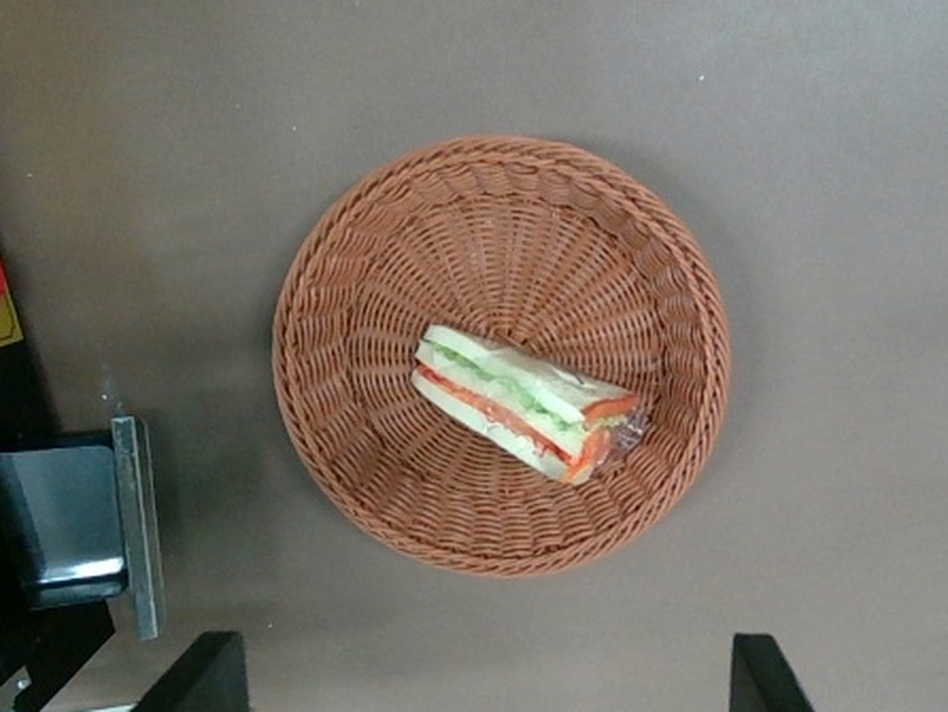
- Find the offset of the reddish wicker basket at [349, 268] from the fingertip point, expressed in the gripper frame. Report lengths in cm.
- Left: 12.2 cm / up: 6.3 cm / forward: 39.7 cm.
